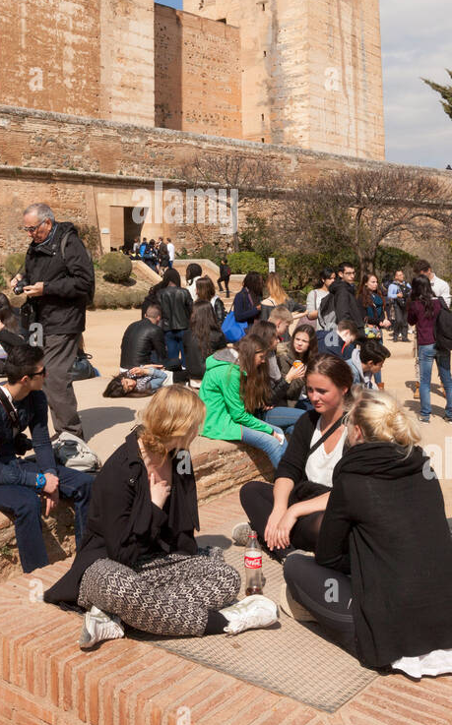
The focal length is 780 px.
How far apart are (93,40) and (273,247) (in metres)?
8.57

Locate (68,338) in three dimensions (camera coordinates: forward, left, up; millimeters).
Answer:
(5480, 1106, 169)

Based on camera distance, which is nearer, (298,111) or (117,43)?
(117,43)

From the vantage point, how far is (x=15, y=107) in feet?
60.4

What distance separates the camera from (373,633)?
2.76 meters

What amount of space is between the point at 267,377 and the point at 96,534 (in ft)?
9.95

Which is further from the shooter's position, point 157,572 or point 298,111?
point 298,111

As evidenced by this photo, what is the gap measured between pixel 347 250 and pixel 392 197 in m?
2.15

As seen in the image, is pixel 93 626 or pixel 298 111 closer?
pixel 93 626

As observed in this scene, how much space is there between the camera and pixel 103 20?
23.3 m

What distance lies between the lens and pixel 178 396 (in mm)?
3129

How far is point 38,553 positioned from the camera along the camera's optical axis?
4.25 m

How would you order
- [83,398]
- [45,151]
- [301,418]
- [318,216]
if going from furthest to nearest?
1. [318,216]
2. [45,151]
3. [83,398]
4. [301,418]

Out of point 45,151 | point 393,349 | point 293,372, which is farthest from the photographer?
point 45,151

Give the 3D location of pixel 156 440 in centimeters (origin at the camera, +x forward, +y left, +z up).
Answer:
(311, 27, -30)

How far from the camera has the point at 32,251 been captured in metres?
5.49

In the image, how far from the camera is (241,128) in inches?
1294

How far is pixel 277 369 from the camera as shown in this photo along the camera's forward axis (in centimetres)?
657

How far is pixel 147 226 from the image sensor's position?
71.5ft

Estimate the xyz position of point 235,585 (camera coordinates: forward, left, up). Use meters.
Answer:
(3.26, -0.03, -0.87)

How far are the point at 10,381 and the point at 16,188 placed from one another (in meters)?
15.1

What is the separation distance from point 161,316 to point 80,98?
17.0 m

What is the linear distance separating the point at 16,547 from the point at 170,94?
28283 mm
